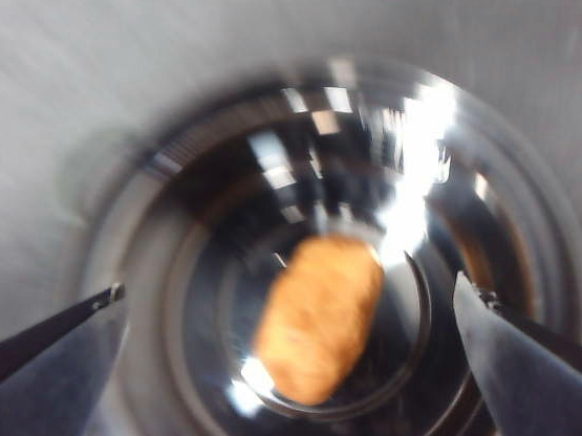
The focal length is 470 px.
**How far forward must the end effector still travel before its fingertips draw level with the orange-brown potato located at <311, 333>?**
8.0 centimeters

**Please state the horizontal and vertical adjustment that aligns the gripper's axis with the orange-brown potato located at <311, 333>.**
0.8 centimeters right; 7.1 centimeters down

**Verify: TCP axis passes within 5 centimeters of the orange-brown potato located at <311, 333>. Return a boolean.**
False

